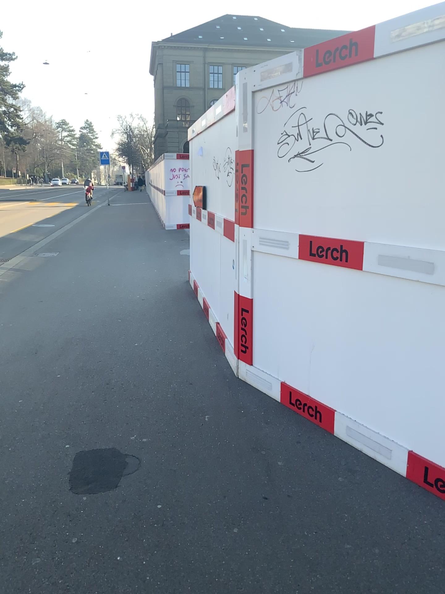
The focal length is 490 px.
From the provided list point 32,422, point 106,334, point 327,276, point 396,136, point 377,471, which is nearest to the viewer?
point 396,136

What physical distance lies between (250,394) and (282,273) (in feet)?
2.90

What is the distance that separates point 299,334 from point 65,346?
2340 millimetres

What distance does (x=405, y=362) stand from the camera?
2.38 meters

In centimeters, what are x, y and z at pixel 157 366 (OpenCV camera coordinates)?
(-51, 60, 389)

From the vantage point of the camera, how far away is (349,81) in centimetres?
244

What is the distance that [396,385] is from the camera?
8.00 feet

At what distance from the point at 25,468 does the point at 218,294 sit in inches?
90.8

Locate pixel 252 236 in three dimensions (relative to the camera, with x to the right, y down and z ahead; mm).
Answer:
(215, -371, 3391)

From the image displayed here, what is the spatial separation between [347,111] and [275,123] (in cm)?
59

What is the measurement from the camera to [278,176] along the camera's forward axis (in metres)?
3.01

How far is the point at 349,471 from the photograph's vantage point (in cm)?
249

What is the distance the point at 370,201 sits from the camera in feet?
7.94

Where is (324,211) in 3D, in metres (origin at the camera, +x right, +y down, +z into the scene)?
(0.57, -0.44, 2.70)

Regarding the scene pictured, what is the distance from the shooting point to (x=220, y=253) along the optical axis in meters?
4.32

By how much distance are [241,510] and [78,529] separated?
0.70 m

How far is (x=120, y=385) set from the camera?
3.55 meters

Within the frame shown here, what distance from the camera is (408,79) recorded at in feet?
7.05

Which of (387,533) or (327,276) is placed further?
(327,276)

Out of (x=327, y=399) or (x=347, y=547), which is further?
(x=327, y=399)

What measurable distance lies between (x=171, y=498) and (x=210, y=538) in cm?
32

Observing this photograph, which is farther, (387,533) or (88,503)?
(88,503)

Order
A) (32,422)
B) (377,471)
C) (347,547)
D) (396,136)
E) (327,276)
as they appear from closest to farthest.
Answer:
(347,547)
(396,136)
(377,471)
(327,276)
(32,422)
